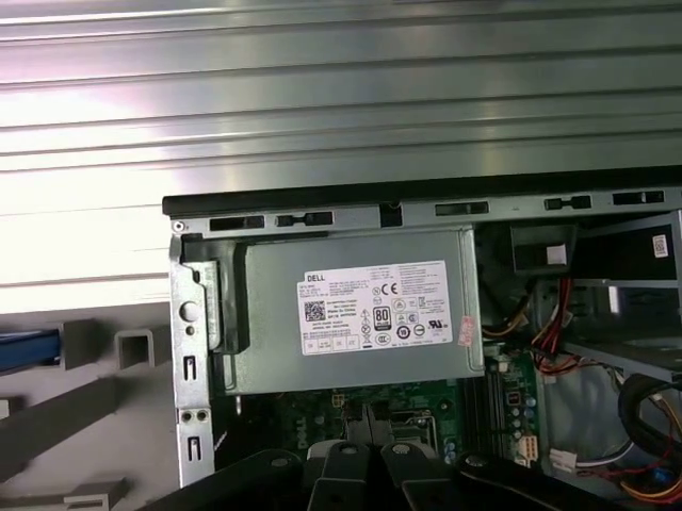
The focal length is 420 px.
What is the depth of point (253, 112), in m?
0.377
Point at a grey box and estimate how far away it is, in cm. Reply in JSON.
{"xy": [257, 357], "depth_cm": 21.3}
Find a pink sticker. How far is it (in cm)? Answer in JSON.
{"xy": [466, 333], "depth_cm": 21.6}
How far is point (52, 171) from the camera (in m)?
0.372
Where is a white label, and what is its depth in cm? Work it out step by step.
Position in the image: (373, 307)
Edges: (298, 314), (449, 301)
Span in pixels = sqrt((449 - 298)**2 + (314 - 301)**2) = 152 px
Physical span ~ 7.7 cm
Distance from the camera = focal length * physical span / span in pixels = 420 * 7.7 / 152 = 21.3 cm
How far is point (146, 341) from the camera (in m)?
0.341
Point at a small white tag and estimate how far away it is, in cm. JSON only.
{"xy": [551, 254], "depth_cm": 22.3}
